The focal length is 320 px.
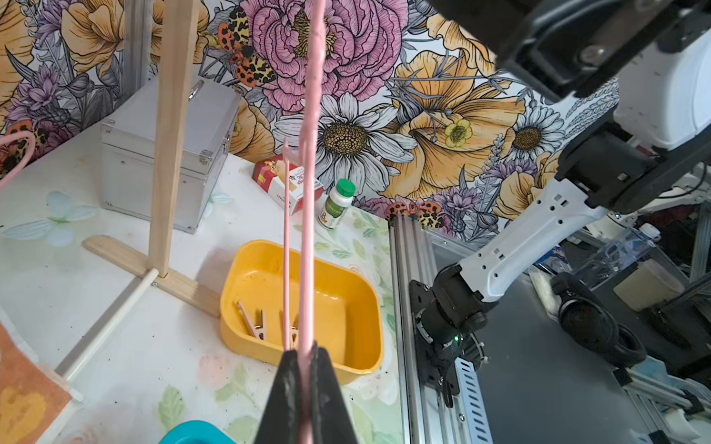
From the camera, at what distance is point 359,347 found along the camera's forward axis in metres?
0.534

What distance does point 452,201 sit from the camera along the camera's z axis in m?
0.861

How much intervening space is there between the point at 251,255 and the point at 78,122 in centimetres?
46.7

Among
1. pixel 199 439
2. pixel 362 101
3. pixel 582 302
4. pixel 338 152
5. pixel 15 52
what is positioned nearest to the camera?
pixel 199 439

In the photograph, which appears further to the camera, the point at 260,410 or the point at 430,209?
the point at 430,209

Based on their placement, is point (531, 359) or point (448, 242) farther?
point (448, 242)

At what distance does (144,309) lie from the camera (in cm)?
42.9

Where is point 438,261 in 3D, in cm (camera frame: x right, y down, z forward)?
(19.2, 8.4, 82.1)

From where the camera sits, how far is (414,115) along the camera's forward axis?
72.9 centimetres

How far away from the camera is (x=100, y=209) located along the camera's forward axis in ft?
1.600

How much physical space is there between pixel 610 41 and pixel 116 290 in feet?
1.811

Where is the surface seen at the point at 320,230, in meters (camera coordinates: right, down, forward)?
(-0.081, 0.014, 0.707)

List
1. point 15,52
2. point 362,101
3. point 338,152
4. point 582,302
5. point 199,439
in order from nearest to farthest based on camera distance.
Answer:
point 199,439 → point 15,52 → point 362,101 → point 338,152 → point 582,302

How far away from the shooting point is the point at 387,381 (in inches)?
21.37

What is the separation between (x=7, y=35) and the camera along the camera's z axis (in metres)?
0.362

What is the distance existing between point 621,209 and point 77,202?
2.522 ft

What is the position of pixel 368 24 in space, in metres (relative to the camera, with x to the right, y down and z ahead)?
(0.023, -0.370, 0.617)

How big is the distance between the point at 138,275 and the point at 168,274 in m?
0.041

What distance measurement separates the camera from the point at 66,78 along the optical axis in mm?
492

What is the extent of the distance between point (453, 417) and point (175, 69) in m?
0.599

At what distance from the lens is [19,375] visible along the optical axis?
26.1 cm

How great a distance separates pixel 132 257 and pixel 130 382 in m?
0.169

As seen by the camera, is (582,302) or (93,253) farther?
(582,302)
